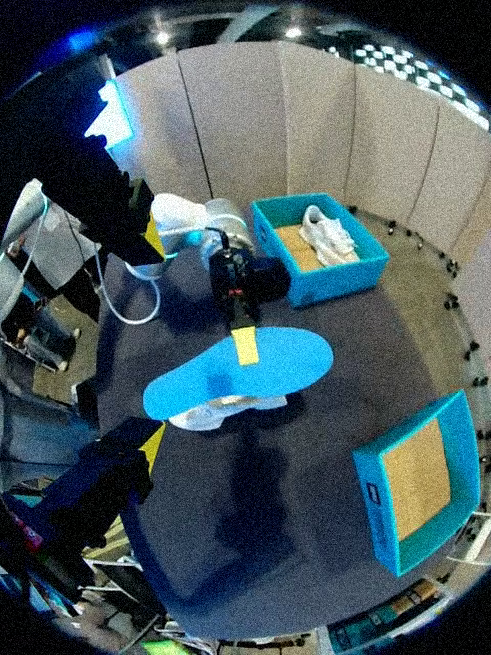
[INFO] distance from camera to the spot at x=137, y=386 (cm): 54.7
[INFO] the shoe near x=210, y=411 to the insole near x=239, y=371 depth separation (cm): 16.3
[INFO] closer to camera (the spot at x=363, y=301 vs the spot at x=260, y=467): spot at x=260, y=467
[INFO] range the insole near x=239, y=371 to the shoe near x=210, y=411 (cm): 20.2
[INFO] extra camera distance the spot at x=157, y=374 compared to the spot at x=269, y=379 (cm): 31.6
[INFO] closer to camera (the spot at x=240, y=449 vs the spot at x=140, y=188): spot at x=140, y=188
